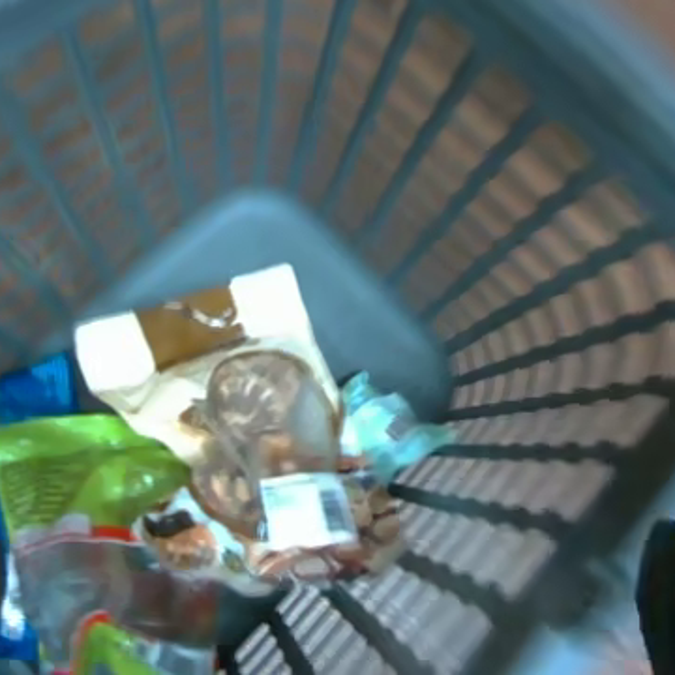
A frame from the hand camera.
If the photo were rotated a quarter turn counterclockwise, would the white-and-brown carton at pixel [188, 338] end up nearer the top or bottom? bottom
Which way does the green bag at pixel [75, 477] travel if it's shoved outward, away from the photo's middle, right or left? left
